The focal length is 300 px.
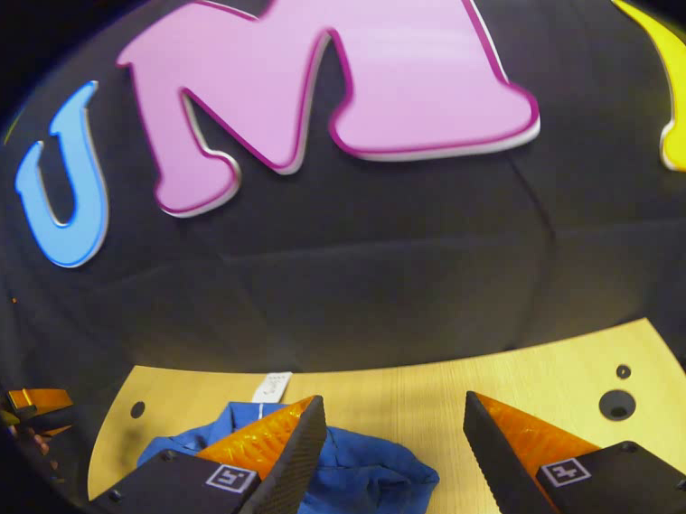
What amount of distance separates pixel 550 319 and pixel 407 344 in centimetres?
21.9

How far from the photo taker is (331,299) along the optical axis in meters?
0.370

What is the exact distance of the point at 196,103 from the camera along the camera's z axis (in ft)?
0.745

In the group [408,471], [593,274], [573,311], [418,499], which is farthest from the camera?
[573,311]

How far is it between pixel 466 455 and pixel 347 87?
44.8 centimetres

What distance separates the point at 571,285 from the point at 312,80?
389 millimetres

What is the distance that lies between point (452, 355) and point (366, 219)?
28.1 centimetres

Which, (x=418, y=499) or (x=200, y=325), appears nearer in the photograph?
(x=418, y=499)

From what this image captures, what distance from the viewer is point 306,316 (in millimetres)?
396

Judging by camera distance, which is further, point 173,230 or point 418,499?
point 173,230

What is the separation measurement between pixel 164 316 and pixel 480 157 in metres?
0.553

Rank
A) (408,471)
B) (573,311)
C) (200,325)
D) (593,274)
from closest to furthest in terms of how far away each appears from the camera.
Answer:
(408,471)
(593,274)
(573,311)
(200,325)

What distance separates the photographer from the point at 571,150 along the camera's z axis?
194 millimetres

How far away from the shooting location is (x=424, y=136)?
22.8 cm

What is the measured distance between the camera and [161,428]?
394mm

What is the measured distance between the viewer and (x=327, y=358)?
445 mm

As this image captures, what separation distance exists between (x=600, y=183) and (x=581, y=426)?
32.7cm

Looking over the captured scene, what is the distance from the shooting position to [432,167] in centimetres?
24.5

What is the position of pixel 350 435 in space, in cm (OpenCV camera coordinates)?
(0.1, 25.8, 30.8)

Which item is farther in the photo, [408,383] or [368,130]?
[408,383]

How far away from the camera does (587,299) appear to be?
288mm

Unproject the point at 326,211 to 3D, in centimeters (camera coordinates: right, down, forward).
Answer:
(-1.7, -5.3, 29.6)

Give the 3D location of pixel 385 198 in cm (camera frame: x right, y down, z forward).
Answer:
(4.0, -6.5, 27.5)
